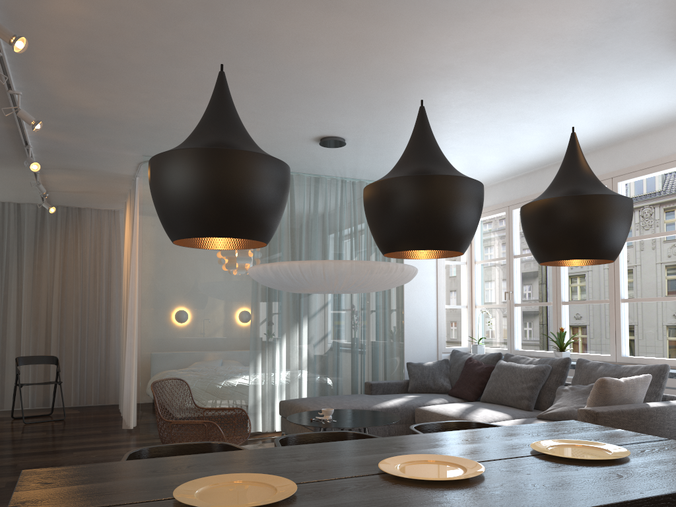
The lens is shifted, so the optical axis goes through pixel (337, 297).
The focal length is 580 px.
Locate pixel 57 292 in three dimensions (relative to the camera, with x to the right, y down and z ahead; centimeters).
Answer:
(-379, -6, 790)

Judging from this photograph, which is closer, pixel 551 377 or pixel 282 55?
pixel 282 55

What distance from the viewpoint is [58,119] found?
4620mm

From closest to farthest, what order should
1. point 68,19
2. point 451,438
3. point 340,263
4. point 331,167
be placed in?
point 451,438, point 68,19, point 340,263, point 331,167

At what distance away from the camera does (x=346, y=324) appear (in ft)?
21.0

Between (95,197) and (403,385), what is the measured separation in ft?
15.0

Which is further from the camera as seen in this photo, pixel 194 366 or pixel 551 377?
pixel 194 366

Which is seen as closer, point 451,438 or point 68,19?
point 451,438

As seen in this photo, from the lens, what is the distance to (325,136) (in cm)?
504

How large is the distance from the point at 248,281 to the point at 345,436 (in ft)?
11.4

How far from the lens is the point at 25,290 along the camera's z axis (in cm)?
773

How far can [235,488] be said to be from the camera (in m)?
1.76

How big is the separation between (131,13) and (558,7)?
7.23 feet

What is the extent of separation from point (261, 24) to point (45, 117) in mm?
2340

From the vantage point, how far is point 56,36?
328 cm

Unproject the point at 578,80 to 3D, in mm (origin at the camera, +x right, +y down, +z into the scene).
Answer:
(1604, -1443, 3891)

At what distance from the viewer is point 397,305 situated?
666 centimetres

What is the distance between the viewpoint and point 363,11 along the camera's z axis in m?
3.02

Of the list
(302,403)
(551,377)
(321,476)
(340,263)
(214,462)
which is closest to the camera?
(321,476)

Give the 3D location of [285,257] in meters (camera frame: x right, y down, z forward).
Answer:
(-0.55, -0.42, 6.14)

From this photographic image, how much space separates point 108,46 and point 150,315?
2.75 metres

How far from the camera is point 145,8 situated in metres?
2.99

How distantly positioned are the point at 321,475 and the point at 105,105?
3.54m
